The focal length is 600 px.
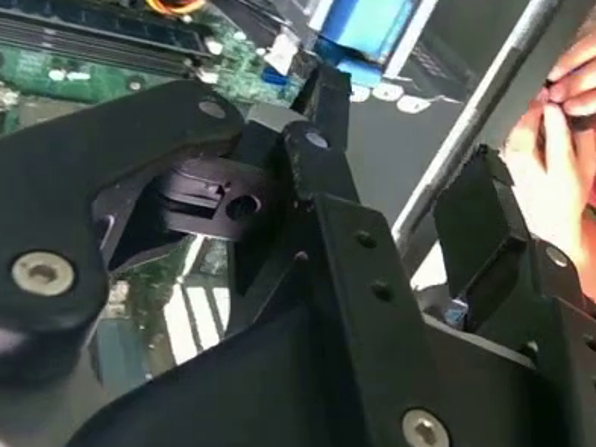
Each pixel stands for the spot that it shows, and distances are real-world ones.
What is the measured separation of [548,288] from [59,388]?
0.266ft

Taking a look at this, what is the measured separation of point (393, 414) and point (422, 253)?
0.254 m

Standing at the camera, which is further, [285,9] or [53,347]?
[285,9]

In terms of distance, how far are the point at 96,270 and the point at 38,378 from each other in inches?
0.49

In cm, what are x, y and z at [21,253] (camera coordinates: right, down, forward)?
(-2.9, 0.3, 6.8)

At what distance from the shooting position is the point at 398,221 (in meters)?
0.300

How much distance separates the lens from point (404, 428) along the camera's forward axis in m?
0.063

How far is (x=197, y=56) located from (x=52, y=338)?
309 millimetres

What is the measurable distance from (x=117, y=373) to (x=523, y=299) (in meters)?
0.368

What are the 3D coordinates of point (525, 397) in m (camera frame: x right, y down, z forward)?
(0.032, 0.024, 0.083)

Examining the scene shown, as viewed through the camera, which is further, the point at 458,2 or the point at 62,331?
the point at 458,2

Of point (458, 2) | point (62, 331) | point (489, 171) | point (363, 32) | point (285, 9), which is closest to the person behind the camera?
point (62, 331)

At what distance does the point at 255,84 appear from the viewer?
1.294 feet

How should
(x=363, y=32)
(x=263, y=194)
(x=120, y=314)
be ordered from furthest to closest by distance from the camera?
(x=120, y=314) → (x=363, y=32) → (x=263, y=194)

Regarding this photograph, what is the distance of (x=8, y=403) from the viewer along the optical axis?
6.6 cm

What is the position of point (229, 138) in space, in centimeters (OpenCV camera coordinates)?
(-1.2, -1.5, 10.5)

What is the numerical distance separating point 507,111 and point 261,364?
0.221 metres

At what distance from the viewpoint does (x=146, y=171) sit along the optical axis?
8.9 cm

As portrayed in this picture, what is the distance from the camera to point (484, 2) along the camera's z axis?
276 millimetres

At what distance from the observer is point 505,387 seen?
83 millimetres

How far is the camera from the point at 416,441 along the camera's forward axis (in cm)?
6.3

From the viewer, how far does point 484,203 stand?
14.2 centimetres

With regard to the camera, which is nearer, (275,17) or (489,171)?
(489,171)
